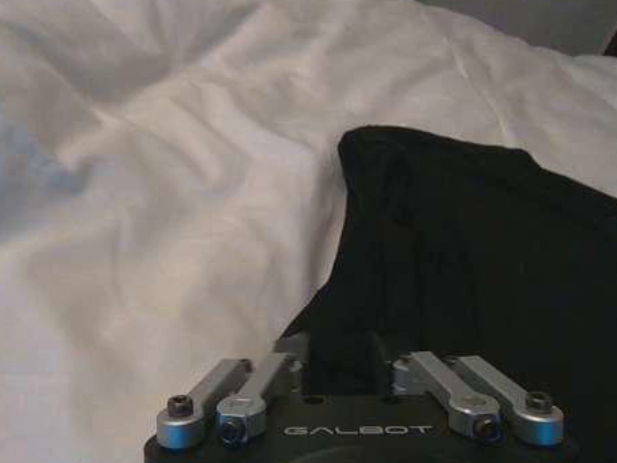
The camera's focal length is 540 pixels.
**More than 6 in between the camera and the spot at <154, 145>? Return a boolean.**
True

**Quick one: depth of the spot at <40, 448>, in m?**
0.158 m.

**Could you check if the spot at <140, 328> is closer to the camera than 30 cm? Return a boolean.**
True

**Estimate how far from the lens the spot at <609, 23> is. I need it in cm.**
326.5 cm.

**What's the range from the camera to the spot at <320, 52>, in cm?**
59.6 cm.

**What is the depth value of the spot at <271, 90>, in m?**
0.464 m.

